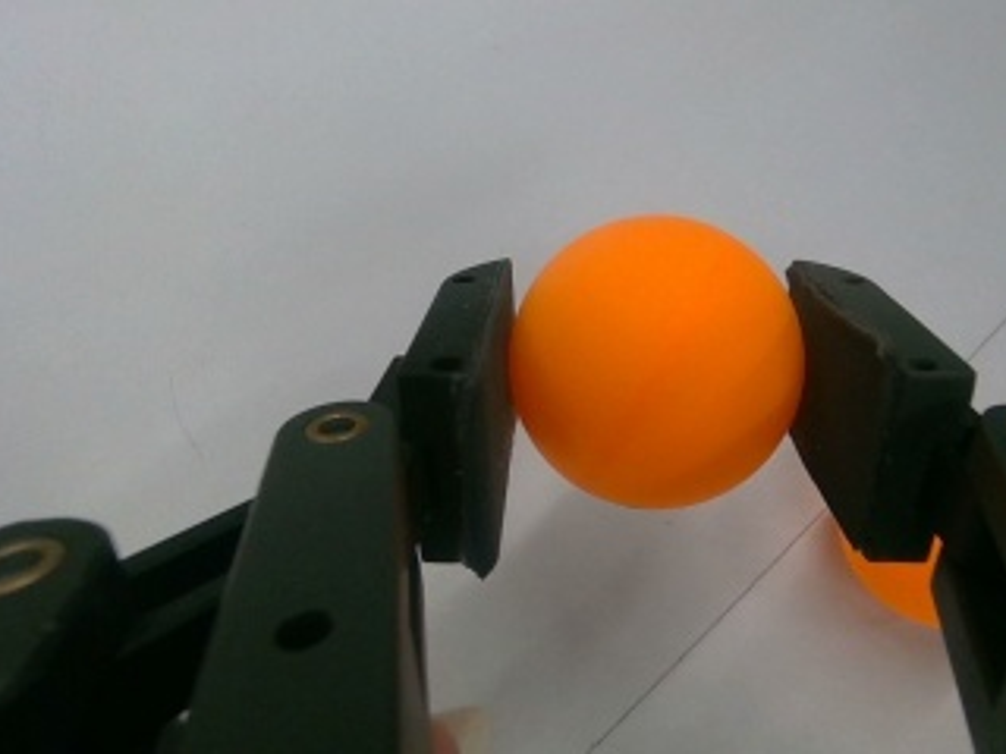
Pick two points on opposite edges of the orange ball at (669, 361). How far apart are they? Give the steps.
Physical size ≈ 4.1 cm
Endpoints: (510, 361), (803, 361)
Size in the image = 803 − 510 = 293 px
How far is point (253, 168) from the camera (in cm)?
17.9
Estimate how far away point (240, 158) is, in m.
0.180
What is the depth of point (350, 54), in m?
0.202
